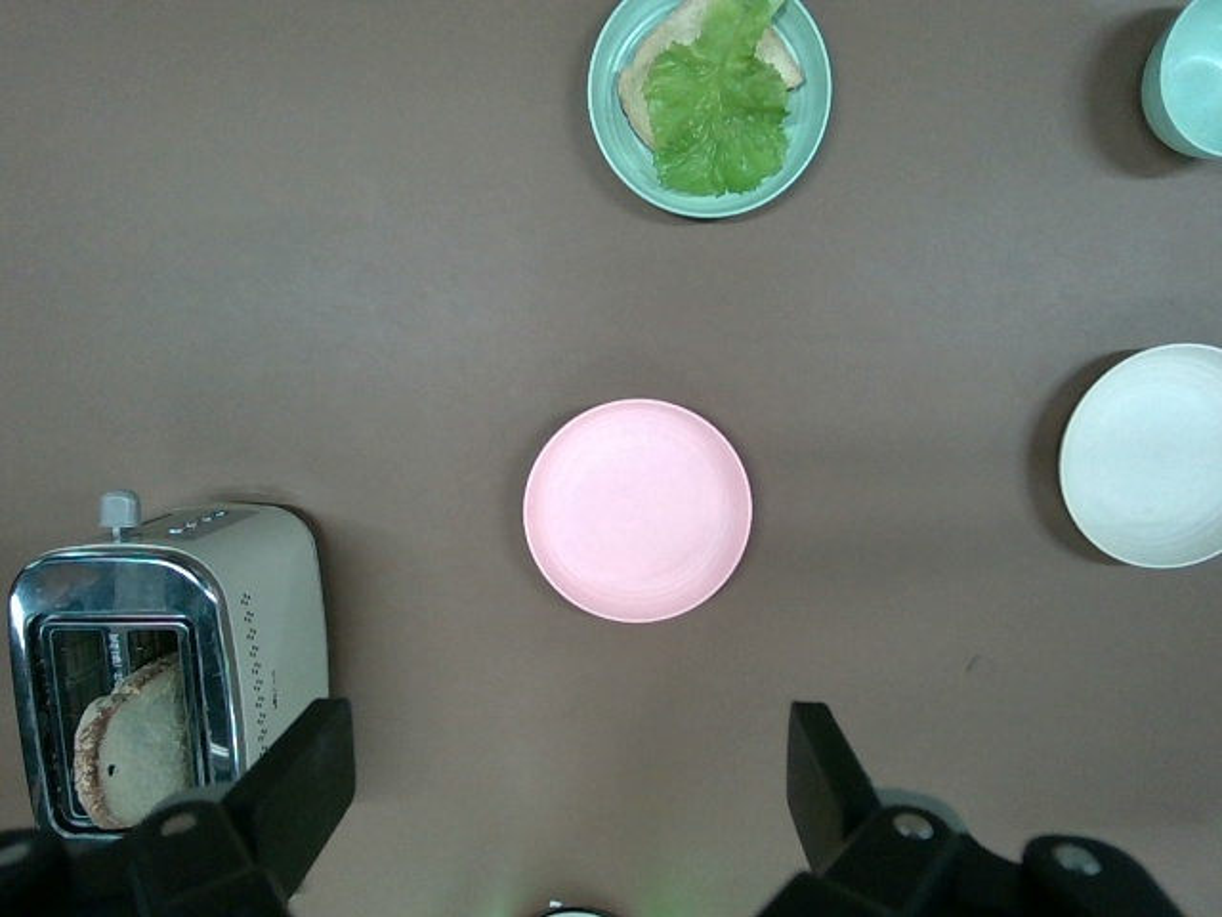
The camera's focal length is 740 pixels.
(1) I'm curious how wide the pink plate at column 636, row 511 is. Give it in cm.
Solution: About 20.0cm.
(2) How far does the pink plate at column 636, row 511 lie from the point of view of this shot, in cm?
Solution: Close to 66.5cm.
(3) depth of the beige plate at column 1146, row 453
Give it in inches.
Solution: 25.8in, roughly.
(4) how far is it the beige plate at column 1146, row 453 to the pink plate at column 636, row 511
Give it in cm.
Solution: Approximately 45.8cm.
